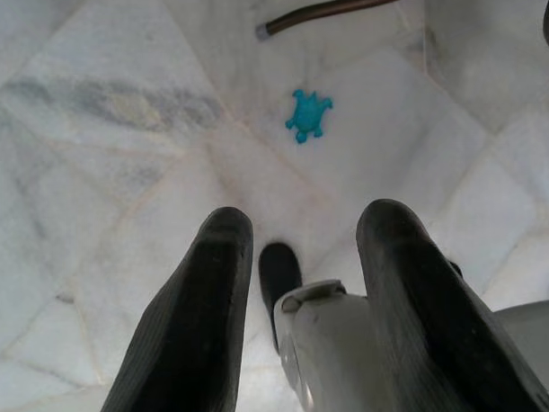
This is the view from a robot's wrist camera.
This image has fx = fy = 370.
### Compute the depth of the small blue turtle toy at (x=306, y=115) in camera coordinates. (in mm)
roughly 636 mm

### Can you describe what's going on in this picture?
Two dark gripper fingers reach in from the bottom of the view, above a pale, marble-like floor. A small turquoise turtle-shaped object lies on the floor ahead of them, with part of a brown metal tube near the top. Below, there is a dark rounded shape that looks like the tip of a shoe, next to a pale grey part.

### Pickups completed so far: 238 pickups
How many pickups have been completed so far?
So far, 238 pickups have been completed.

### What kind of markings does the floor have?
Grey, marble-like veins and smudges

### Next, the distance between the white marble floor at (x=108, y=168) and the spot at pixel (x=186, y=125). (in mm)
roughly 156 mm

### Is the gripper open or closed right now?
It's open.

